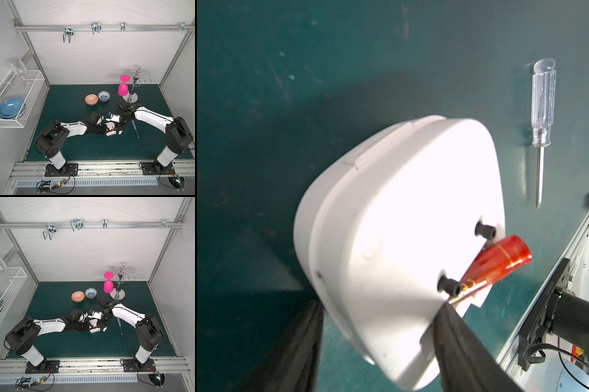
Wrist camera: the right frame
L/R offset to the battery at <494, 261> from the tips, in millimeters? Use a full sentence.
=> The off-center distance of the battery at <494, 261> from the gripper centerline is 56 millimeters right.
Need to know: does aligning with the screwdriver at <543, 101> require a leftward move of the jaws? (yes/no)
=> no
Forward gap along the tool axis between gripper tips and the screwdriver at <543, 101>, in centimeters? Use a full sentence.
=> For the fingertips to be even with the screwdriver at <543, 101>, the arm must advance 14.9 centimeters.
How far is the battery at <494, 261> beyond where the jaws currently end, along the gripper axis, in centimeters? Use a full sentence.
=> The fingertips would come level with the battery at <494, 261> after a forward move of 1.7 centimeters.
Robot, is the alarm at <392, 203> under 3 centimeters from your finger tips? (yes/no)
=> no
